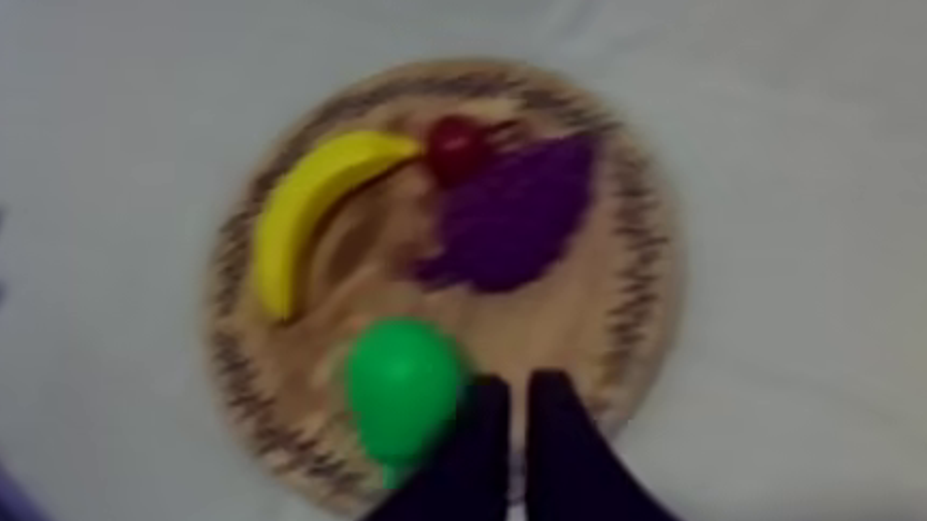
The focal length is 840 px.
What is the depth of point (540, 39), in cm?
56.1
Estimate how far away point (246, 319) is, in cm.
49.8
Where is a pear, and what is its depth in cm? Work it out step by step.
Pixel: (405, 386)
Opposite edges: (355, 433), (451, 338)
Size in the image = sqrt((451 - 355)**2 + (433 - 338)**2) = 135 px
Real size ~ 7.2 cm
Depth = focal length * real size / size in the image = 840 * 7.2 / 135 = 44.8 cm
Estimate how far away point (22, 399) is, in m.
0.519
